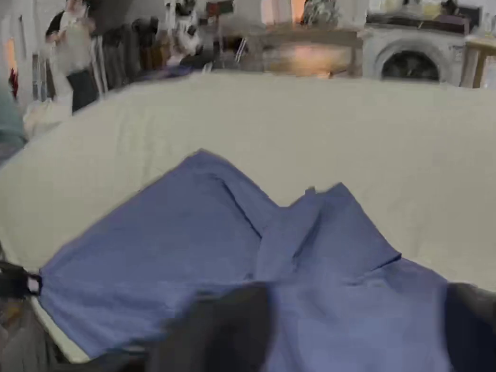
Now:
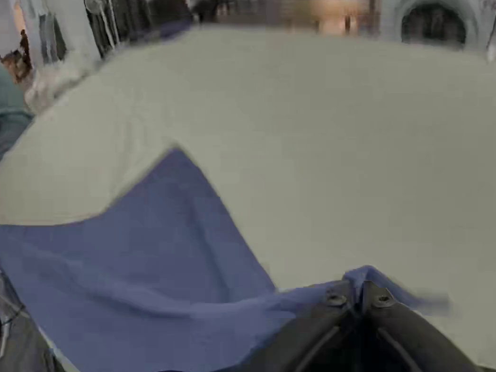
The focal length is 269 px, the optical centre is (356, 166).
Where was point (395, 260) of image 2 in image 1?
[414, 215]
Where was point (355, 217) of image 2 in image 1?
[373, 190]
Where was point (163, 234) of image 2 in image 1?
[195, 212]
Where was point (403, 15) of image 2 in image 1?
[382, 63]
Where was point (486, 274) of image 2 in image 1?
[490, 221]
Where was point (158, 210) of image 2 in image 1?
[188, 196]
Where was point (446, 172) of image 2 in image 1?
[440, 160]
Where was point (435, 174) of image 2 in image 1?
[432, 161]
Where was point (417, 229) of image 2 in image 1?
[426, 195]
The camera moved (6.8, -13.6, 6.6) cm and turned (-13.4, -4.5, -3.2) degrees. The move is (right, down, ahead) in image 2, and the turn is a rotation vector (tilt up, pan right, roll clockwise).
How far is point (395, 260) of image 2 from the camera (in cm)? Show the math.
Match in image 1: (414, 215)
Lens distortion: small
With the camera's turn undone = (414, 215) rotated by (13.4, 4.5, 3.2) degrees = (434, 156)
Disparity in y = 156 − 260 = -104 px
Pixels from centre = 156 − 166 = -10 px
Depth = (focal length × move down − pixels from centre × move ahead) / disparity = (269 × (-13.6) − (-10) × 6.6) / (-104) = (-3658.4 − (-66)) / (-104) = -3592.4 / (-104) = 34.5 cm
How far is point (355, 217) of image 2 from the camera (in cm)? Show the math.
Match in image 1: (373, 190)
Lens distortion: small
With the camera's turn undone = (373, 190) rotated by (13.4, 4.5, 3.2) degrees = (395, 128)
Disparity in y = 128 − 217 = -89 px
Pixels from centre = 128 − 166 = -38 px
Depth = (focal length × move down − pixels from centre × move ahead) / disparity = (269 × (-13.6) − (-38) × 6.6) / (-89) = (-3658.4 − (-250.8)) / (-89) = -3407.6 / (-89) = 38.3 cm
